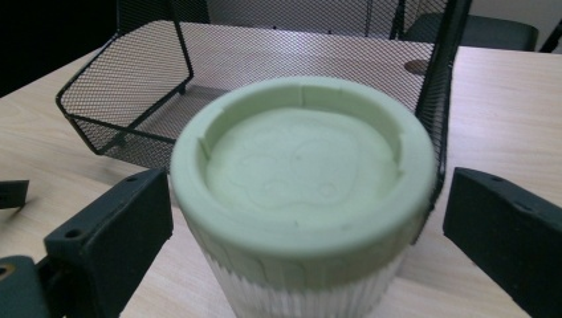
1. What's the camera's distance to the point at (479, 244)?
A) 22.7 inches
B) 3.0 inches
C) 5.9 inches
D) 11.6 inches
B
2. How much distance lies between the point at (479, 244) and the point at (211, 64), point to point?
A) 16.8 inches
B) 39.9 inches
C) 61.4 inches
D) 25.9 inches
A
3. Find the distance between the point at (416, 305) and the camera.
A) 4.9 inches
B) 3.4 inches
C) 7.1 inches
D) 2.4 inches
C
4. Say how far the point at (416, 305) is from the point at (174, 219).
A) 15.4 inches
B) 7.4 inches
B
